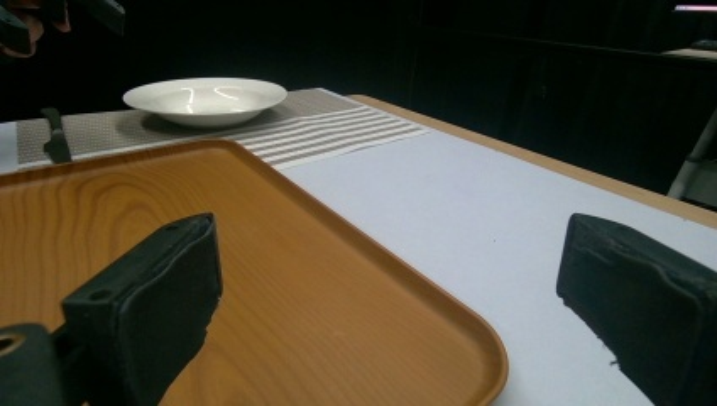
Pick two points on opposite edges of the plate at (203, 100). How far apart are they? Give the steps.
Physical span: about 19.6 cm
Edges: (124, 102), (279, 102)
Span in the image = 279 - 124 = 155 px
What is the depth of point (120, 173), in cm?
35.0
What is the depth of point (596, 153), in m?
1.354
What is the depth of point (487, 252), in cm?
27.9
